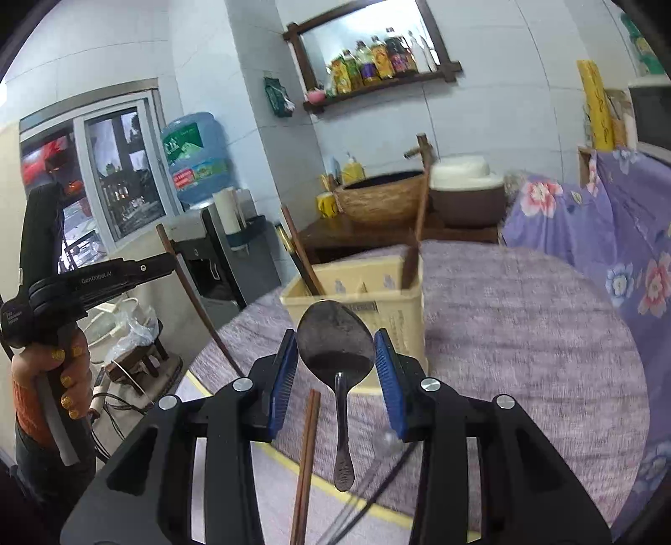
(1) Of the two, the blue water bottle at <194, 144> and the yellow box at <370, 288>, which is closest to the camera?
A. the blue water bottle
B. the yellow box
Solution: B.
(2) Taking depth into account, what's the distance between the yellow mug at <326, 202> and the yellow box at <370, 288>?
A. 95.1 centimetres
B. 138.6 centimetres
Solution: A.
